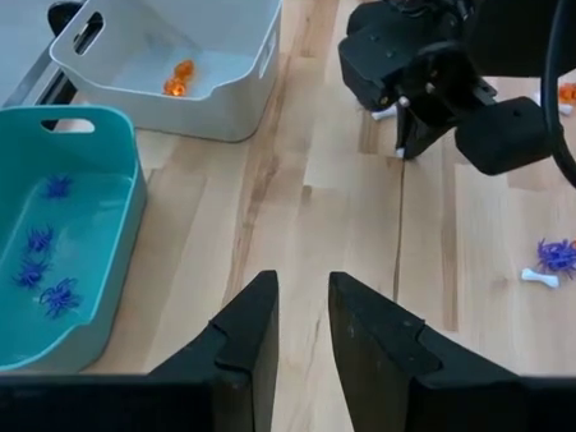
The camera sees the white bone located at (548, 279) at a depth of 305 millimetres.
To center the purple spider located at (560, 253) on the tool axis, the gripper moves 213 millimetres right and 78 millimetres down.
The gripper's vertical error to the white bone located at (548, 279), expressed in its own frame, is 92 millimetres down.
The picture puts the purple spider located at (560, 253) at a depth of 313 millimetres.
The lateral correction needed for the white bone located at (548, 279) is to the right.
